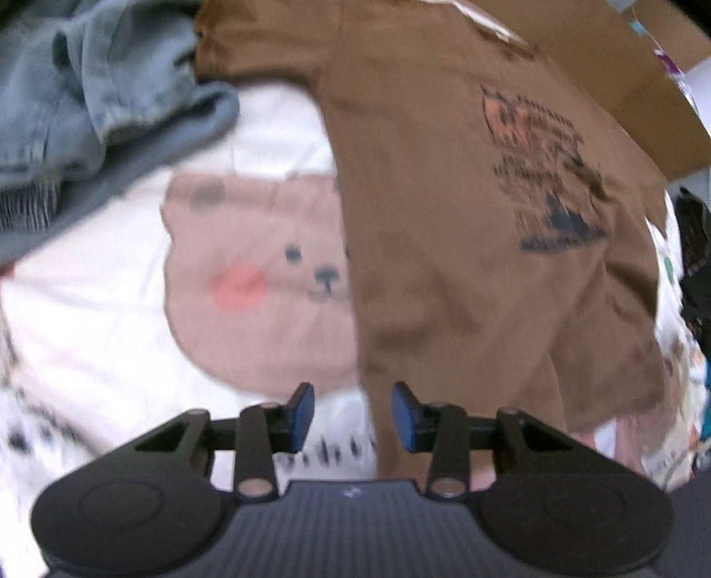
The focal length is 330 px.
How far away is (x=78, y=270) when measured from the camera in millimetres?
181

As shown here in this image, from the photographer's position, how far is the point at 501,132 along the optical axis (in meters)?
0.25

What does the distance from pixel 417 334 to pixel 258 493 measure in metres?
0.17

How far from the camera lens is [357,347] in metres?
0.21

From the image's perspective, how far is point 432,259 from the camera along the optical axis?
0.732 feet

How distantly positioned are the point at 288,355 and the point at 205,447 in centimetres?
12.5

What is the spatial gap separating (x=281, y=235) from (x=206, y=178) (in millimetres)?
75

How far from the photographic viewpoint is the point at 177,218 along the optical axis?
20.3cm

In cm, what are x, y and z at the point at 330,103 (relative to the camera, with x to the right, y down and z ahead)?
(-1.6, -17.4, 23.4)

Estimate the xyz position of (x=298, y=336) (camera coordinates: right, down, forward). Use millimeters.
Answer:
(-32, 14, 208)

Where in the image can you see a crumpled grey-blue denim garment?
[88,102]

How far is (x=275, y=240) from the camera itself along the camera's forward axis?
0.701 ft

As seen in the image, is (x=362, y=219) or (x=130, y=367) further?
(x=362, y=219)

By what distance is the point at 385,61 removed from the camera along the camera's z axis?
0.810 feet

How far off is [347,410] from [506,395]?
0.12 m

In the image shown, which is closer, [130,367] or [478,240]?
[130,367]

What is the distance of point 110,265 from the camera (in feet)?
0.62
